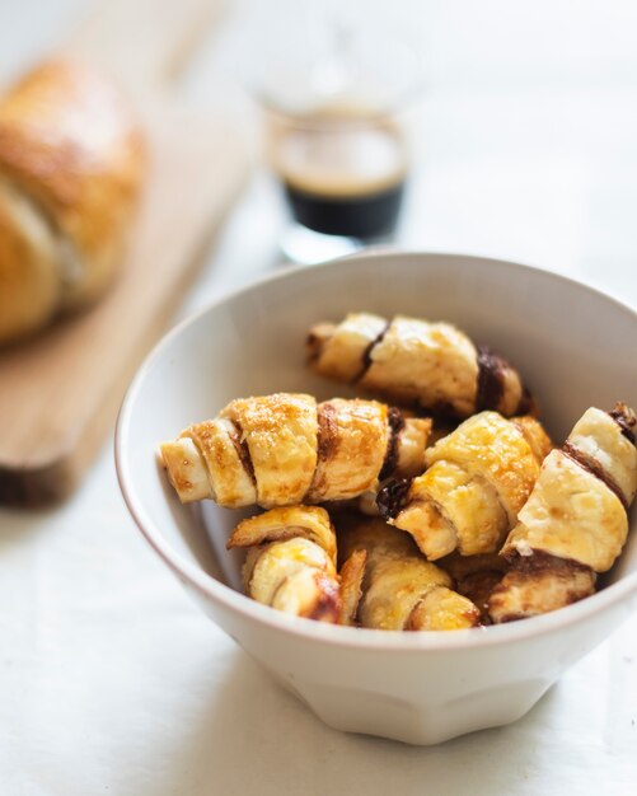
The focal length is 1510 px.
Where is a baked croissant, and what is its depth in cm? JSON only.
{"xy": [293, 452], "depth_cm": 36.9}
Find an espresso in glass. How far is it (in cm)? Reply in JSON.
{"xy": [342, 172], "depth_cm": 55.2}
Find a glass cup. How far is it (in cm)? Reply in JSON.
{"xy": [340, 143], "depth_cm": 55.1}
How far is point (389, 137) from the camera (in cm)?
56.2
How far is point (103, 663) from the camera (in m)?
0.422
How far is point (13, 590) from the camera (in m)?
0.448
